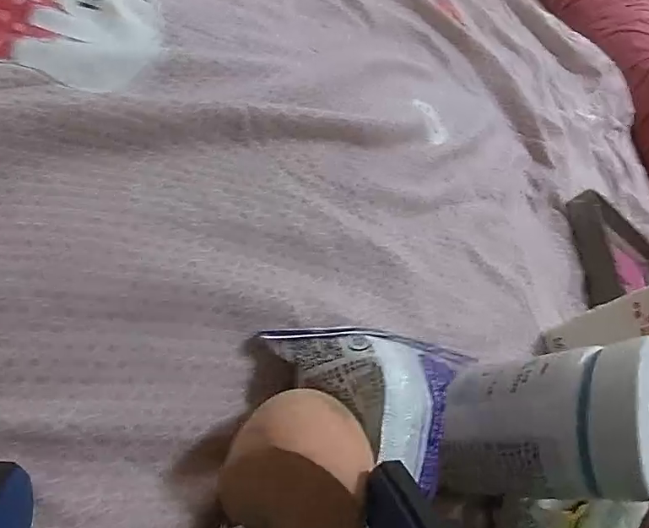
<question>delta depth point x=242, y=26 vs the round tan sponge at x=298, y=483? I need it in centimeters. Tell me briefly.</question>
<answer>Just about 12.5 centimetres.</answer>
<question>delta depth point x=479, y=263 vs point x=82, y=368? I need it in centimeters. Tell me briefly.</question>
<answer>Just about 15.5 centimetres.</answer>
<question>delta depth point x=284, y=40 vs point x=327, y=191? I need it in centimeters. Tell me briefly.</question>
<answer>Just about 4.4 centimetres.</answer>
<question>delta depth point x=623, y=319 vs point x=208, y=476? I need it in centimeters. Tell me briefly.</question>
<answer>Just about 12.0 centimetres.</answer>
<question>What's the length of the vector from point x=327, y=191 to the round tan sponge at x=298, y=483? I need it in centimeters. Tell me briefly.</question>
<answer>It's about 12.5 centimetres.</answer>
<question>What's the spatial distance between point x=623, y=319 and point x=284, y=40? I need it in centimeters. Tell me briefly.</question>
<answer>The distance is about 23.0 centimetres.</answer>
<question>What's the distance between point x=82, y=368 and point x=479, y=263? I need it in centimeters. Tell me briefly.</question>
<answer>~21.5 centimetres</answer>
